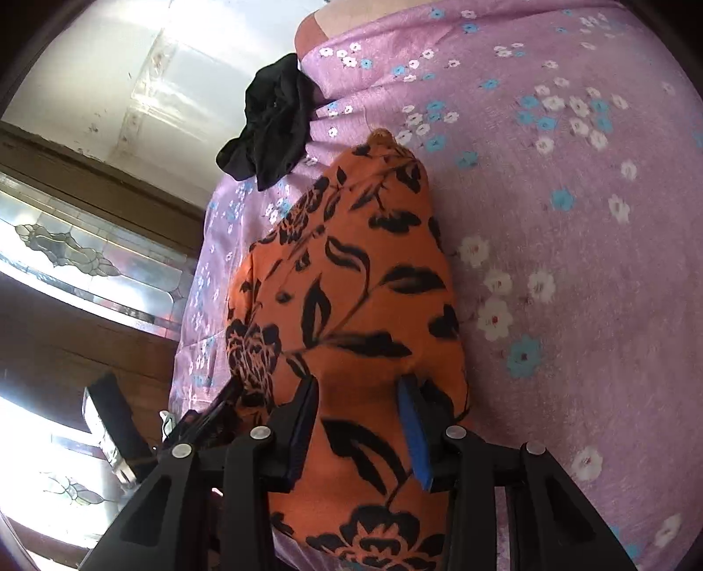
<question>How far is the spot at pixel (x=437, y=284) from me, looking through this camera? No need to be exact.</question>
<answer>14cm</answer>
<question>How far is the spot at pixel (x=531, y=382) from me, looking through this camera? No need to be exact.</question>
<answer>11cm</answer>
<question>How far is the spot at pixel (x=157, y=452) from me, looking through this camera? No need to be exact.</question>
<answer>12cm</answer>
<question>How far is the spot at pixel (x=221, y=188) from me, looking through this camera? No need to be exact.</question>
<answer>70cm</answer>
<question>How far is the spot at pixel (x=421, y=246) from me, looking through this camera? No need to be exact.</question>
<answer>15cm</answer>
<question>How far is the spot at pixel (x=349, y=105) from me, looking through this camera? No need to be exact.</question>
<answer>38cm</answer>
